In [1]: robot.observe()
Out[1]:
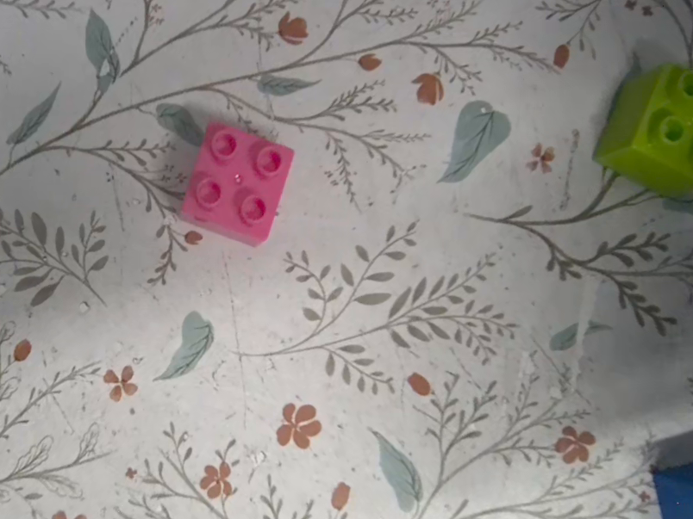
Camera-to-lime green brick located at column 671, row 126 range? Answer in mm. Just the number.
249
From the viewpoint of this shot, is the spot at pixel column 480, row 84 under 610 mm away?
yes
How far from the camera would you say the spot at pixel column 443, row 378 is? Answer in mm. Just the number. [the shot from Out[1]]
239
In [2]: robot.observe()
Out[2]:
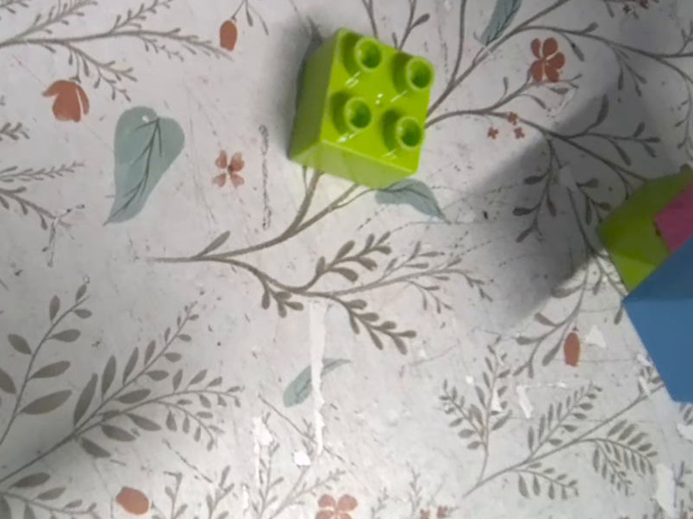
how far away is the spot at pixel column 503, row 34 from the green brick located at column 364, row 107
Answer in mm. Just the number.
83
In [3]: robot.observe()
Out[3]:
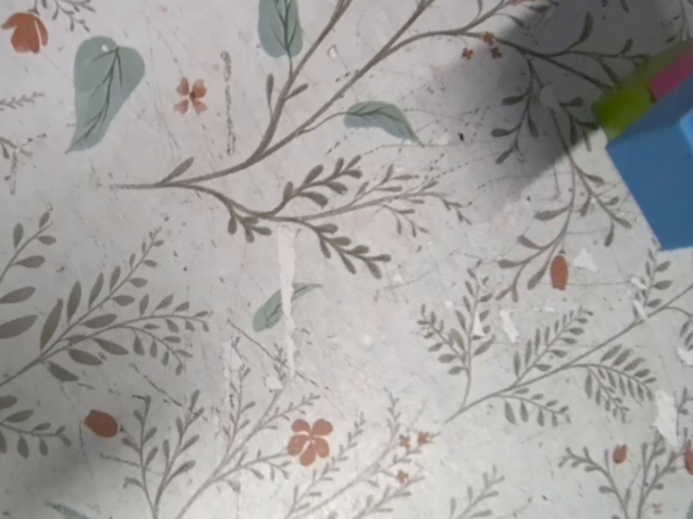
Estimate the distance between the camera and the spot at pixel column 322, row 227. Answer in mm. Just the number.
185
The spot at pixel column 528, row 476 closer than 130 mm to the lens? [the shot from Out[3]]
no
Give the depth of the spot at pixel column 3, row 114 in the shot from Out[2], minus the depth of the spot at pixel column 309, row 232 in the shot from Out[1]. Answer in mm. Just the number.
-89
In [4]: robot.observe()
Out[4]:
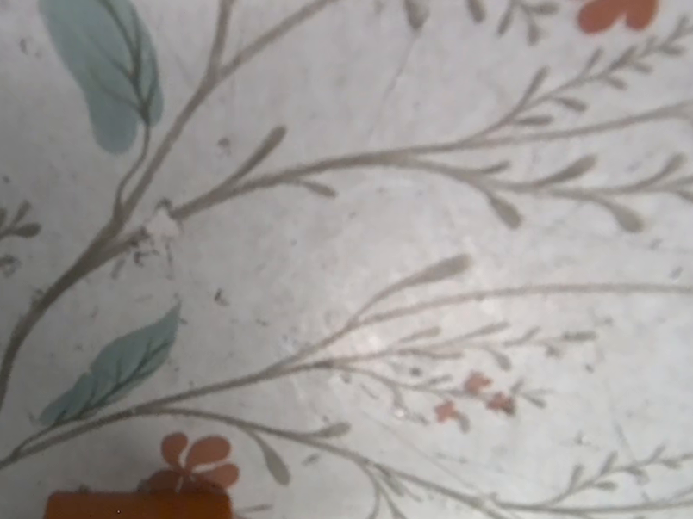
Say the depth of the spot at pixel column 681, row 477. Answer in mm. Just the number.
120
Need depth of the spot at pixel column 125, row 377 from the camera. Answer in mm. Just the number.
85
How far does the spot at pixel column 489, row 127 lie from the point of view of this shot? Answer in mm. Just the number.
91
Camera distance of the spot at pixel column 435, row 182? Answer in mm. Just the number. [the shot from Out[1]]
244
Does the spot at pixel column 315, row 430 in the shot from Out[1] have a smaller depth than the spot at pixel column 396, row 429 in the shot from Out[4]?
no
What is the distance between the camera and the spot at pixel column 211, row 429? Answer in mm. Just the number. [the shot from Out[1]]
209
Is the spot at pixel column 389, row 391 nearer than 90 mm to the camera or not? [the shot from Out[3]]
no
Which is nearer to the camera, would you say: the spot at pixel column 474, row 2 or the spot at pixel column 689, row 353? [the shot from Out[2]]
spot at pixel column 689, row 353
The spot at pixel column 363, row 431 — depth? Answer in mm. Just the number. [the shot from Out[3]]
184
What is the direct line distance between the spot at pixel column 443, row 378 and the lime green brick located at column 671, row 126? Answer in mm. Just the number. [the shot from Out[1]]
111
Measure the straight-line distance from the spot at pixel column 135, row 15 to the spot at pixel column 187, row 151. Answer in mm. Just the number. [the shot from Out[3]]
40
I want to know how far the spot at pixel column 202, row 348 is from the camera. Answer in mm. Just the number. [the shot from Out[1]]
210
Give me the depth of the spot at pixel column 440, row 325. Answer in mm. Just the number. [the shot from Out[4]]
98
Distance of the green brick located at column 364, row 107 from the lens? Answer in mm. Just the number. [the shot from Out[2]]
170
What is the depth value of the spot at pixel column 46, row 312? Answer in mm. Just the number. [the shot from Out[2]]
139
